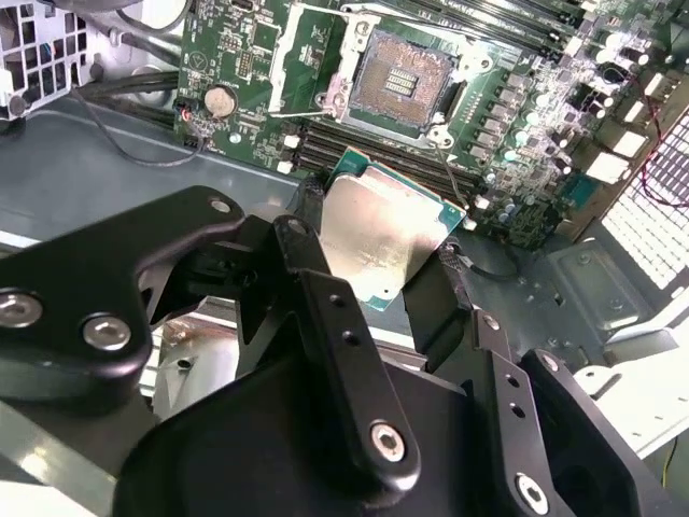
the surface at x=306, y=31 vs the surface at x=336, y=373 nearer ... the surface at x=336, y=373
range to the cpu ... 144 mm
the surface at x=44, y=181 → the surface at x=579, y=346 length ... 319 mm
